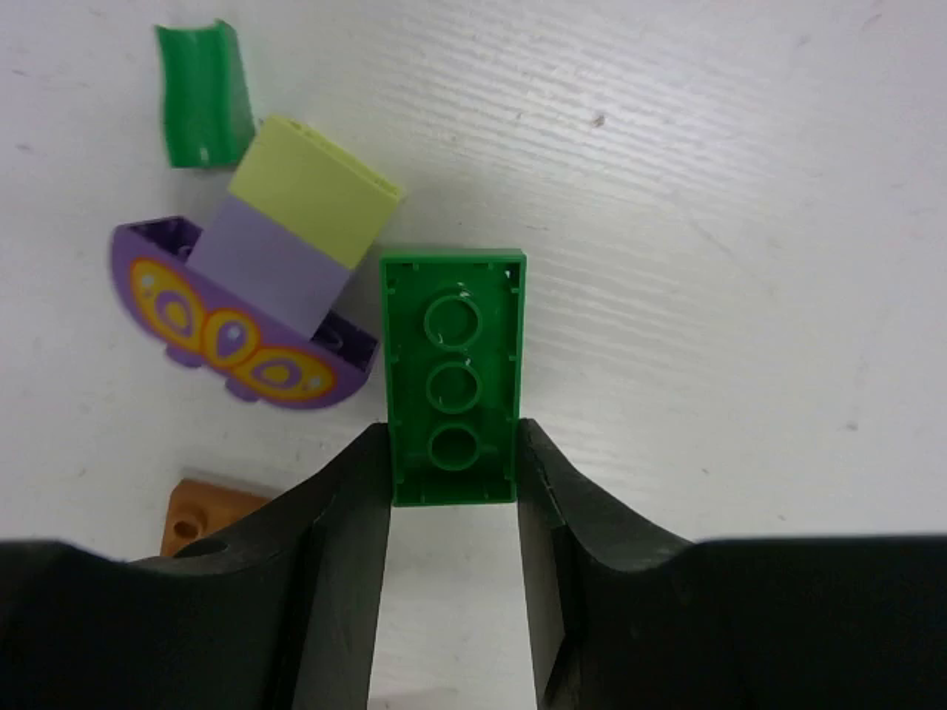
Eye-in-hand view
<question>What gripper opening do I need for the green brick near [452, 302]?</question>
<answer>3.2 centimetres</answer>
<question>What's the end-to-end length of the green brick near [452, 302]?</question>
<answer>6.5 centimetres</answer>
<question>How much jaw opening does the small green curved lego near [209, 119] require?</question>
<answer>1.9 centimetres</answer>
